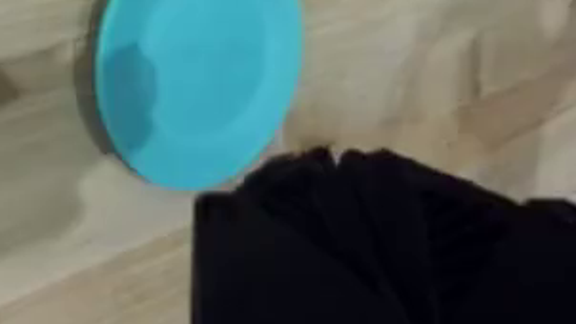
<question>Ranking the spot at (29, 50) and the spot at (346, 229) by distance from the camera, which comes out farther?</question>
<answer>The more distant is the spot at (29, 50).</answer>
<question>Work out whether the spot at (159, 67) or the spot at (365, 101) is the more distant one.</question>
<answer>The spot at (365, 101) is farther.</answer>
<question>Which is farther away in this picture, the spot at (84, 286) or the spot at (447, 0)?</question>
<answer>Looks like the spot at (447, 0).</answer>
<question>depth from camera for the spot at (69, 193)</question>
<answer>26.1 cm, roughly.</answer>
